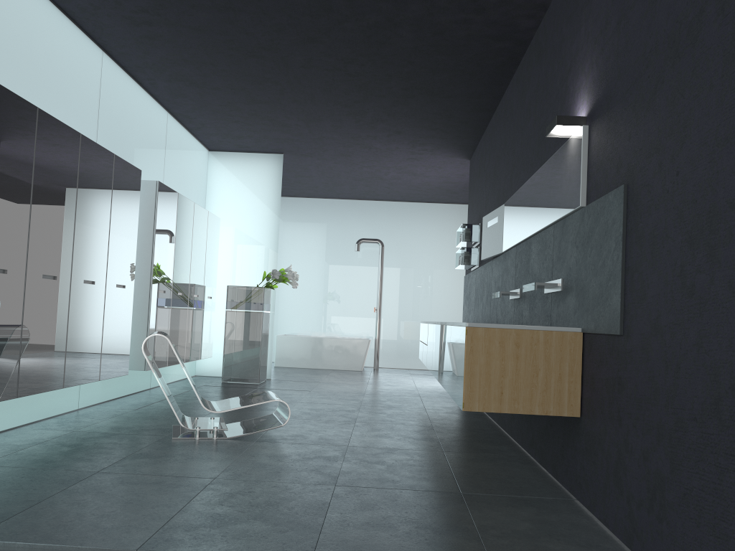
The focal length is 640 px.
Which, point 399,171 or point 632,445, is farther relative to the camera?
point 399,171

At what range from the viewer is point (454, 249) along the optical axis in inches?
564

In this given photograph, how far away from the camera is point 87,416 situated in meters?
6.19

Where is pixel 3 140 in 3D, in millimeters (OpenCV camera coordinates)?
(-2546, -1043, 4448)

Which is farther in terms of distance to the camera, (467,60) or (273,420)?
(467,60)

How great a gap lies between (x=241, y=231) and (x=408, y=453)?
6.38 m

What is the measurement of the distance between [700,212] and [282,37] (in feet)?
15.6

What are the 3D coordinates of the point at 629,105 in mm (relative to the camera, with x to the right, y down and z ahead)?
(1403, -986, 3404)

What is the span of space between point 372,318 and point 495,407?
1035cm

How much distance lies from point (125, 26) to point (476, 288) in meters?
5.39

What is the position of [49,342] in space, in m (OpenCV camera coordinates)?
(-2.59, 0.43, 5.19)

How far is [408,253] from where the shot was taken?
47.1 feet

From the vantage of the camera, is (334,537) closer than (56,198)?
Yes

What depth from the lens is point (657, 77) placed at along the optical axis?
10.0ft

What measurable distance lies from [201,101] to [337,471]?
5.65 m

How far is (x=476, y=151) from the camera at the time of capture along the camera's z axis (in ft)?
31.9

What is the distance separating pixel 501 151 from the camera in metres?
7.47

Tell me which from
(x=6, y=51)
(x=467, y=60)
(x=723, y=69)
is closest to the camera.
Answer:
(x=723, y=69)

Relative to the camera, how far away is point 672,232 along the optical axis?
9.23 ft

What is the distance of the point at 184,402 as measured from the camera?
7439mm

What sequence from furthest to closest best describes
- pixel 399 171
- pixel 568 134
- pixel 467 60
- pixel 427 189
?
pixel 427 189, pixel 399 171, pixel 467 60, pixel 568 134

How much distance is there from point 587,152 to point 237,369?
690 centimetres

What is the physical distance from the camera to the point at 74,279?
5541mm
